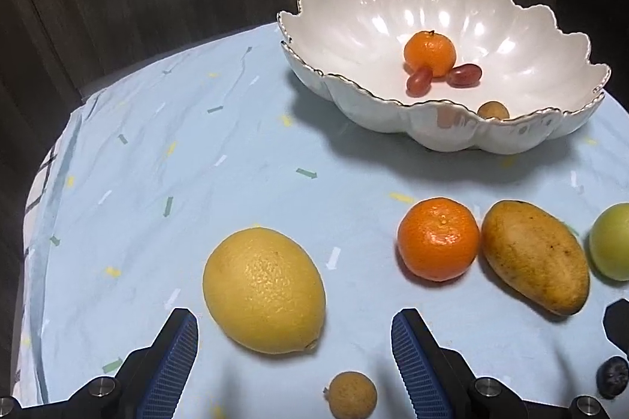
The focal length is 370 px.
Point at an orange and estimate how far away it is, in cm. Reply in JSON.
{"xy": [438, 239], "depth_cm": 17.2}
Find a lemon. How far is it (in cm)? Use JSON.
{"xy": [264, 290], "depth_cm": 14.8}
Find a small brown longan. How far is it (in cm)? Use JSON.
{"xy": [350, 396], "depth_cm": 14.3}
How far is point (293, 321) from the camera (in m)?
0.15
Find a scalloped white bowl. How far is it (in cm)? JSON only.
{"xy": [515, 131], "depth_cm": 18.2}
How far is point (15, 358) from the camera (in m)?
0.60
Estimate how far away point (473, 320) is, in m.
0.17
